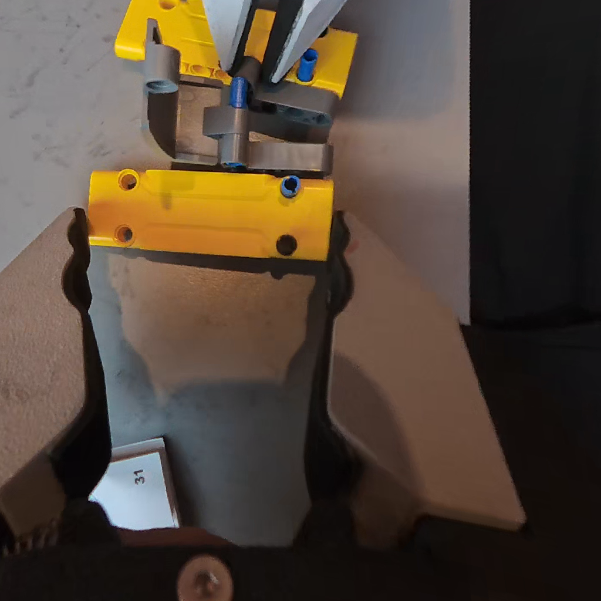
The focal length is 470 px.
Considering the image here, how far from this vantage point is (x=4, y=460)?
6.1 centimetres

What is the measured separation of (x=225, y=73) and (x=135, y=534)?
138mm

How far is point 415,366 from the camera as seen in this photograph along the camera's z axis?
8.8cm

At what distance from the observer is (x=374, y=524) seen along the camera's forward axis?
0.074m

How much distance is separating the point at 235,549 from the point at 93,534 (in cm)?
1.8

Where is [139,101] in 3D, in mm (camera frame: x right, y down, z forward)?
(-54, -67, 144)

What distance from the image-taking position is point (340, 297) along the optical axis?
107 mm

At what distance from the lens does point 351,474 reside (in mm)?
74

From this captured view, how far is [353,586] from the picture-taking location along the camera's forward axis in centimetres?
5.5

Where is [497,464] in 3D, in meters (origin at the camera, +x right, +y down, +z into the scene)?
(0.026, 0.022, 0.075)

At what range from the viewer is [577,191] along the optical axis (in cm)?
27.3

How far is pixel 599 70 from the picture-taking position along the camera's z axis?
0.265 meters

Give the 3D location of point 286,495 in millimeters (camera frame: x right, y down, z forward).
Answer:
(-7, 59, 153)

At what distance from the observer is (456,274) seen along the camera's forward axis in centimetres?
16.3
